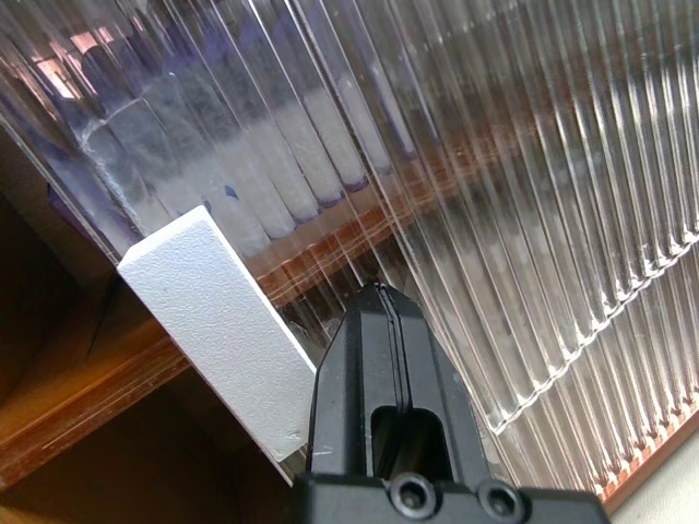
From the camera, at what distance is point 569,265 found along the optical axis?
0.142 metres

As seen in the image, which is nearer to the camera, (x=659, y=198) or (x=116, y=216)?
(x=116, y=216)

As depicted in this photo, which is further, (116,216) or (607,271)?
(607,271)

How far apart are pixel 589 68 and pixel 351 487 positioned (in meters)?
0.134

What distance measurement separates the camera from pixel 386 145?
10.9 centimetres

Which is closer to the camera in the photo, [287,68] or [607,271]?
[287,68]

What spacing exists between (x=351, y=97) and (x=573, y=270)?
9.5 cm

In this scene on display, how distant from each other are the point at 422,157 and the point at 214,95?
2.10 inches

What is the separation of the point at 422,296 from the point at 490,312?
27 millimetres

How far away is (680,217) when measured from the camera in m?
0.162

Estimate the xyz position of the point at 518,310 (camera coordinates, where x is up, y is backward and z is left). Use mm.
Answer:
(-15, -137, -54)

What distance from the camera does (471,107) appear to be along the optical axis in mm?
116

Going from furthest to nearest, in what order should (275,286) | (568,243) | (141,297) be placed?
1. (568,243)
2. (275,286)
3. (141,297)

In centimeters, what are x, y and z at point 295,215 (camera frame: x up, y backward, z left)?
(1.2, -10.4, 1.3)

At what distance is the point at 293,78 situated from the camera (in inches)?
3.88

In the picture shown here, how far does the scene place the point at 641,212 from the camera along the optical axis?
15.2 centimetres

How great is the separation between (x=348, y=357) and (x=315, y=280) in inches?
1.15

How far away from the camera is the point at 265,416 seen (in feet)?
0.284

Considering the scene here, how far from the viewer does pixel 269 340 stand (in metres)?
0.084

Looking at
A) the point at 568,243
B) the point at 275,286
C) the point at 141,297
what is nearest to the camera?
the point at 141,297

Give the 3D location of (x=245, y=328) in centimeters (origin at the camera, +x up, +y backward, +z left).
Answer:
(-1.2, -8.3, 2.0)

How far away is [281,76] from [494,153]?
0.063m

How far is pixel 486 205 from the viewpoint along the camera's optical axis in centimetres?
12.4
